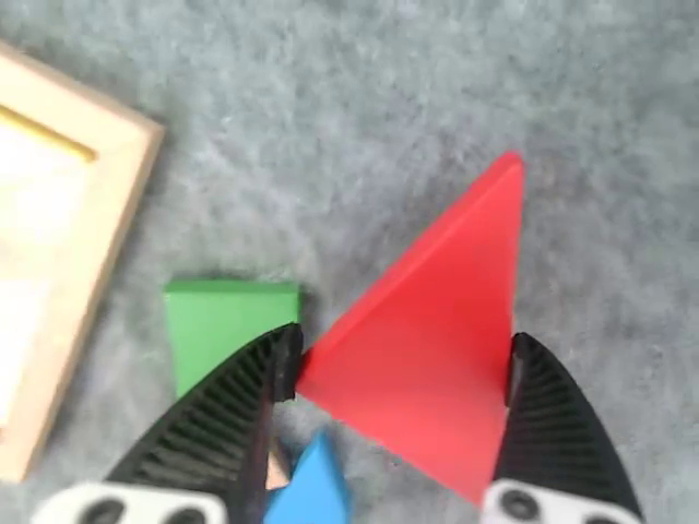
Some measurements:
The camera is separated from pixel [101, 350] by 0.145m.
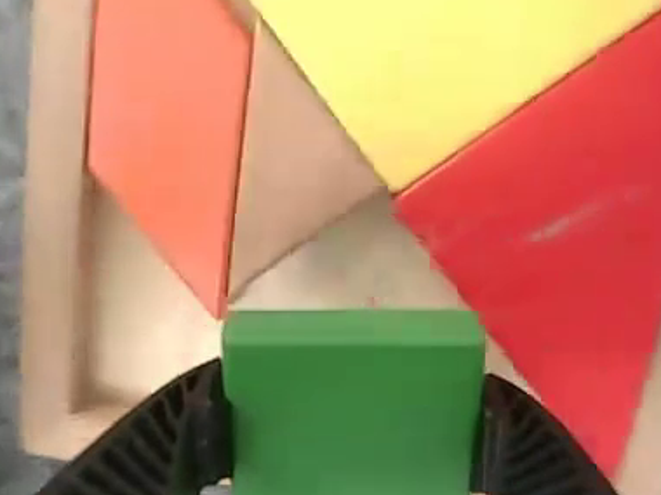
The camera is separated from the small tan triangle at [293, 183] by 0.136m.
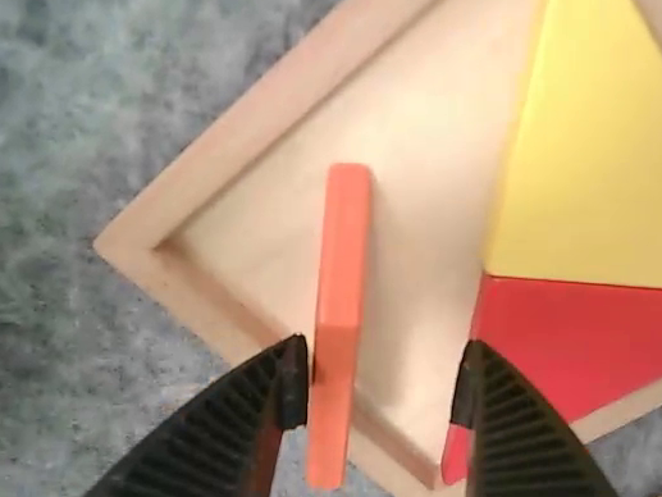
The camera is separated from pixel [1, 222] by 0.137m.
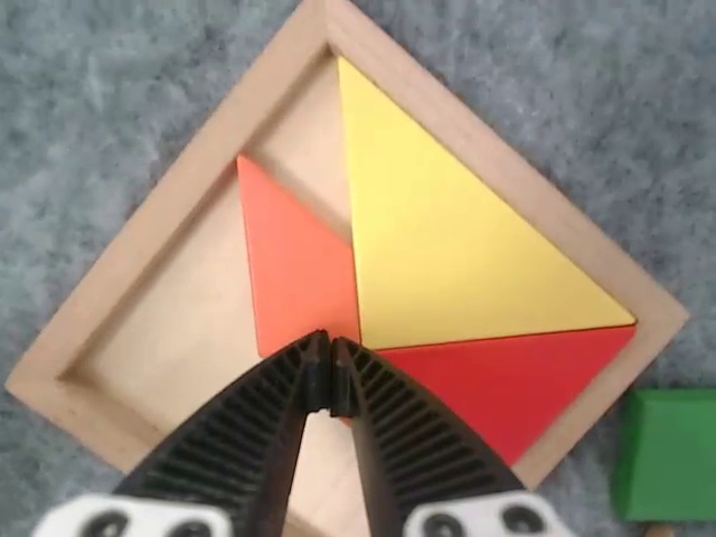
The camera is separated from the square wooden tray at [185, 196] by 0.115m.
